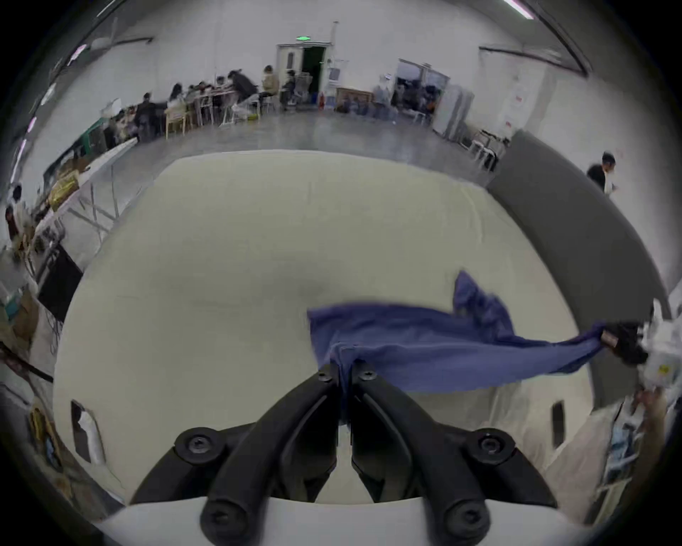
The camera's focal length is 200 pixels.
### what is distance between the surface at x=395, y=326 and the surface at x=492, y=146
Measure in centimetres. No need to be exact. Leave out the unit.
643

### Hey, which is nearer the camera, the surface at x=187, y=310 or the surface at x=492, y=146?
surface at x=187, y=310

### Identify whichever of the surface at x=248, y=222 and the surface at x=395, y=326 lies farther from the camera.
surface at x=248, y=222

